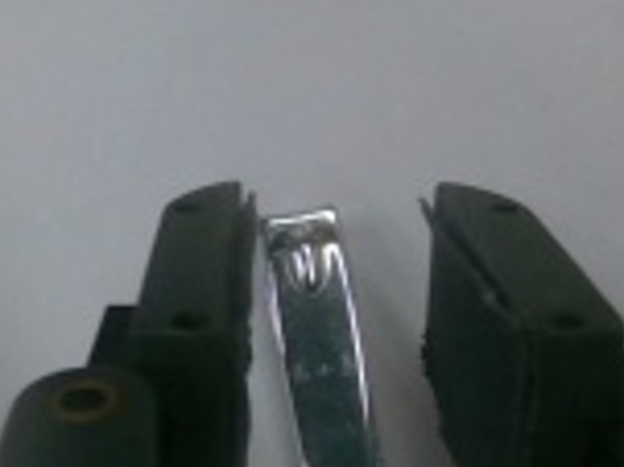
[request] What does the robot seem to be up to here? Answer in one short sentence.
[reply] It seems to be lining up to pick up a silver nail clipper.
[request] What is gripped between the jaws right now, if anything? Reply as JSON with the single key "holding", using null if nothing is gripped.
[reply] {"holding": null}
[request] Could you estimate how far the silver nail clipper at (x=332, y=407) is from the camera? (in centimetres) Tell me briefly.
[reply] The depth of the silver nail clipper at (x=332, y=407) is 10.1 centimetres.
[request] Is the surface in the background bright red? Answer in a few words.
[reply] No, it's plain grey.
